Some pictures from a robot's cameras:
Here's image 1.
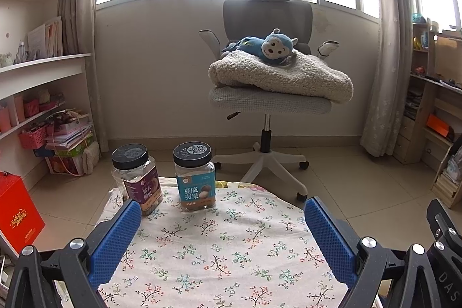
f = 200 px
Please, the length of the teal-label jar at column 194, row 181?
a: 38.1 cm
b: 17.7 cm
b

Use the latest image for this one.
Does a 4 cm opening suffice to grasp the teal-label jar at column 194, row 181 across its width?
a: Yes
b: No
b

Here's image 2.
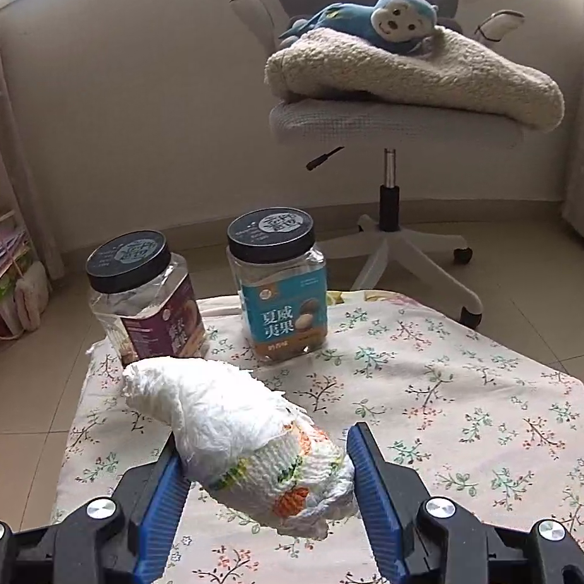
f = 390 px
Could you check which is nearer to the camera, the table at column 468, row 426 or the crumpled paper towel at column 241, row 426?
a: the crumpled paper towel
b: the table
a

